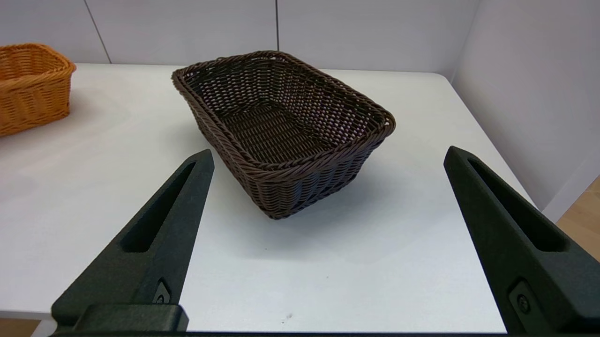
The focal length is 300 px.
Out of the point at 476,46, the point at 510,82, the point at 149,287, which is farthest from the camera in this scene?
the point at 476,46

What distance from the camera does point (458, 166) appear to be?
0.110m

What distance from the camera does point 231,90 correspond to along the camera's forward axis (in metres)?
0.490

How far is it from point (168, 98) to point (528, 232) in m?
0.588

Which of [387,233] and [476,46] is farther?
[476,46]

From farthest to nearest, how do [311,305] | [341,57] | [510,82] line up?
1. [341,57]
2. [510,82]
3. [311,305]

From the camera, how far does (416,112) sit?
0.523m

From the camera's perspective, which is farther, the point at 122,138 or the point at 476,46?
the point at 476,46

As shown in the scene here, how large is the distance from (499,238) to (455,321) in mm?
211

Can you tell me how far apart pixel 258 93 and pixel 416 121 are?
268 mm

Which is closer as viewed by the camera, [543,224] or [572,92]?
[543,224]

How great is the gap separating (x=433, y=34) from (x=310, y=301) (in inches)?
22.72

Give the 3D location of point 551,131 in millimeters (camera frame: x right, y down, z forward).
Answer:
(310, -48, 372)

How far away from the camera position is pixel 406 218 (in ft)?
1.110

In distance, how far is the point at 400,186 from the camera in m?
0.379

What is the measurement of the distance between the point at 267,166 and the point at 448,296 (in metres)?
0.199

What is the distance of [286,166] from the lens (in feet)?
0.914

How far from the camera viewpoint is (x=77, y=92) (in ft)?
1.921

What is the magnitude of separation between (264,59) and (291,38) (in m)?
0.167

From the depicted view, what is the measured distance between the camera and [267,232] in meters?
0.324

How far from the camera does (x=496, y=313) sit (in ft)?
0.837

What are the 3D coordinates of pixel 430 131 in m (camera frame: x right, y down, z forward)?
(0.204, -0.062, 0.475)

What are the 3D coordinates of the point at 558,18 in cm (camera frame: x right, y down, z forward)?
(31.7, -18.7, 37.1)
